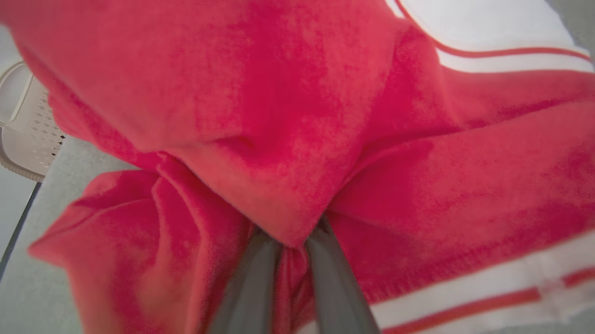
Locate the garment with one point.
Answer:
(297,116)

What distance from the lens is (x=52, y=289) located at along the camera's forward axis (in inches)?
4.27
